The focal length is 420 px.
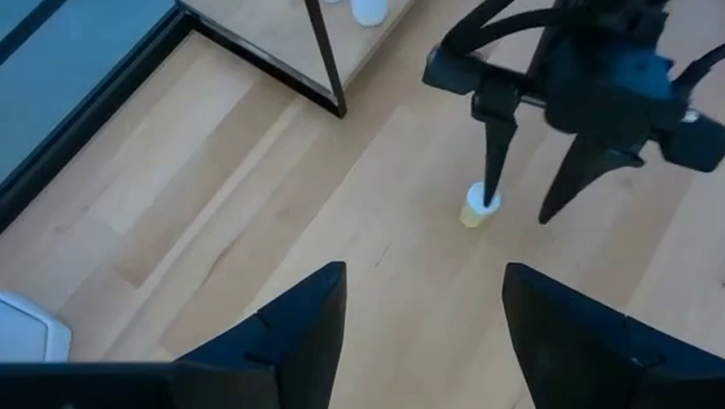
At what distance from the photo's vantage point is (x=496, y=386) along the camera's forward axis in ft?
1.149

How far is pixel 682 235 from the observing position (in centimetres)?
37.4

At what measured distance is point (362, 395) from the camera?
357 millimetres

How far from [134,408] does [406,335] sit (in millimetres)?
351

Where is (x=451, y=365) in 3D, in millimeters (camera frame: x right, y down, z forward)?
(77, 140, 358)

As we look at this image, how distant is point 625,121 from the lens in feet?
0.644

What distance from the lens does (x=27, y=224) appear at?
424mm

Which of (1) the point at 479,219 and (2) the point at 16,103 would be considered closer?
(1) the point at 479,219

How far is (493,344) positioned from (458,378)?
4.3 centimetres

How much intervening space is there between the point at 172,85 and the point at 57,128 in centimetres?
11.6

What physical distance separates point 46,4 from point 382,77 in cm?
165.9

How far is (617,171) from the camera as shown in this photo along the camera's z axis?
396mm

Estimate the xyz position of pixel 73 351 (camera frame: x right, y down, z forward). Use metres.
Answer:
(-0.259, 0.132, 0.386)

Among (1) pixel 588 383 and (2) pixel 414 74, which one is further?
(2) pixel 414 74

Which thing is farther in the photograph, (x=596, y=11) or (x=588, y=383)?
(x=596, y=11)

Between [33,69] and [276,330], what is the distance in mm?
1852

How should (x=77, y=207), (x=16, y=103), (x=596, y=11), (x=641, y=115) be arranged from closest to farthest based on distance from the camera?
(x=641, y=115) < (x=596, y=11) < (x=77, y=207) < (x=16, y=103)

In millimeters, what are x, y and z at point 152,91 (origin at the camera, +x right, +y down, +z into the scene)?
(-220, -119, 457)

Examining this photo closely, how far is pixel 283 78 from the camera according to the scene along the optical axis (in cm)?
44.7

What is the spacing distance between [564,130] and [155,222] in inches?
14.59

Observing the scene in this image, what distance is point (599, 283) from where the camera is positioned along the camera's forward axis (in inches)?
14.48

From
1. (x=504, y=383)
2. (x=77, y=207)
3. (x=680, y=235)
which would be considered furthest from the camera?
(x=77, y=207)

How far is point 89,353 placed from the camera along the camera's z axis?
385 millimetres
